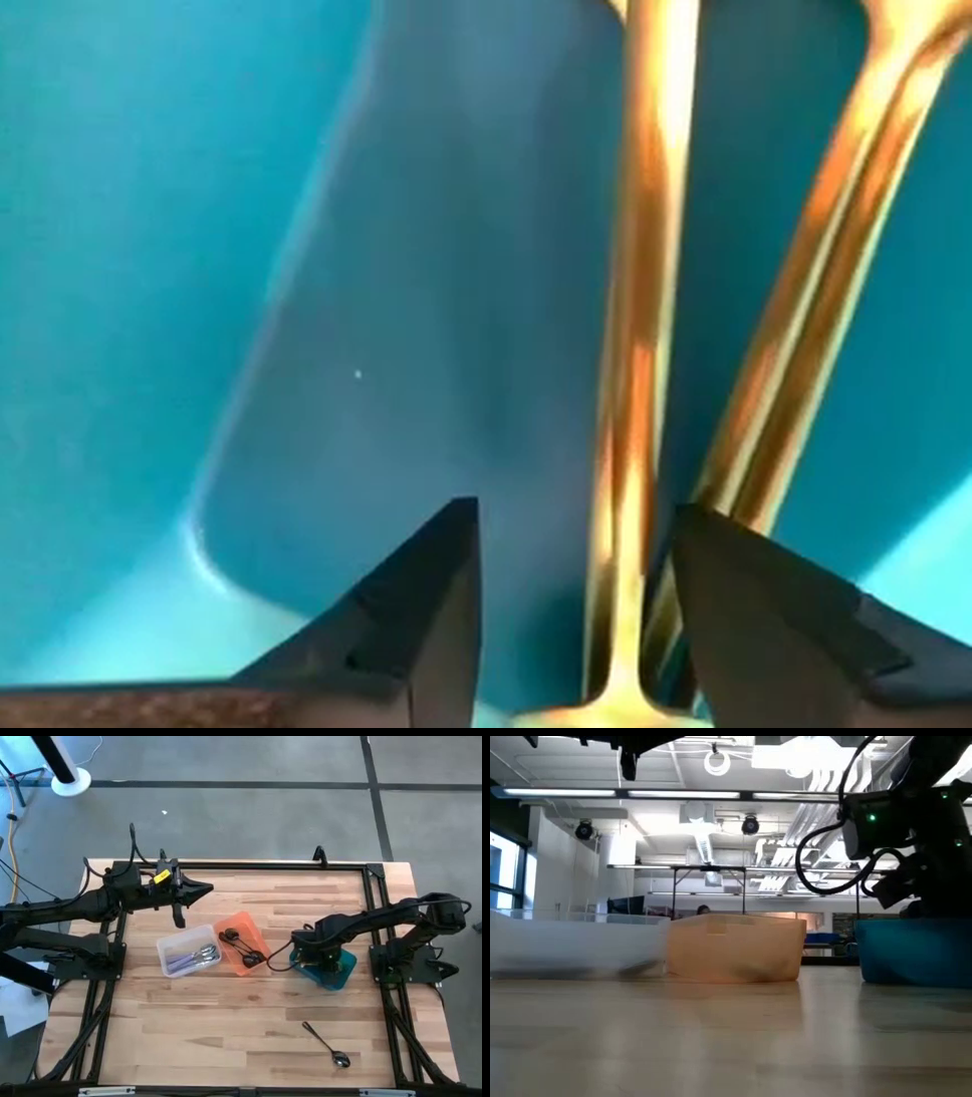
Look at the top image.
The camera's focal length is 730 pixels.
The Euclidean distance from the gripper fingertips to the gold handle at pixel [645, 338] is 0.03 metres.
